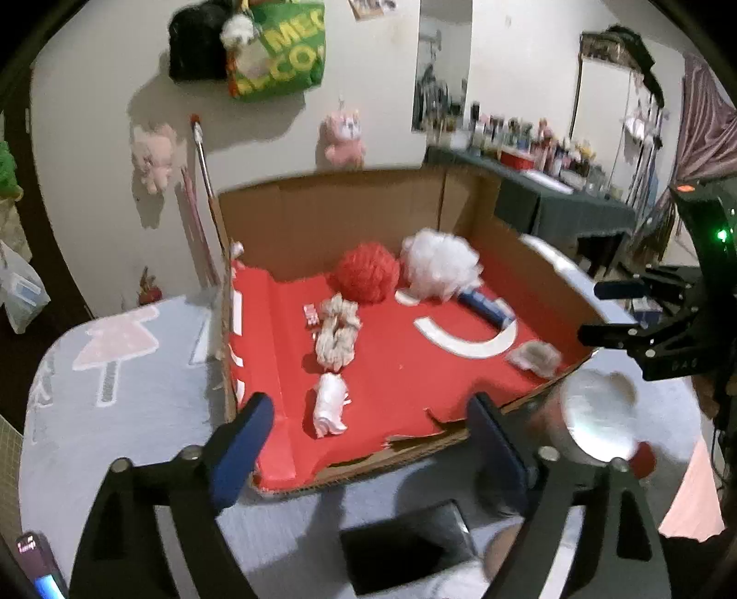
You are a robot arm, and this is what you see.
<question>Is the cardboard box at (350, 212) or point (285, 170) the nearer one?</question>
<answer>The cardboard box at (350, 212) sits closer.</answer>
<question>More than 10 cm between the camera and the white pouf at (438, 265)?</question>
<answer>Yes.</answer>
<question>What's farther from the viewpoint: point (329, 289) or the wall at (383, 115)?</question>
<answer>Probably the wall at (383, 115).</answer>
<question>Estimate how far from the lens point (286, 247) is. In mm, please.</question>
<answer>Approximately 325 mm.</answer>
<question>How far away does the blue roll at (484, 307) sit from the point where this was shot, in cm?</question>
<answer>The depth is 31.7 cm.</answer>
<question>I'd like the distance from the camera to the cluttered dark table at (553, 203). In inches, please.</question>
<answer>That's 28.8 in.</answer>
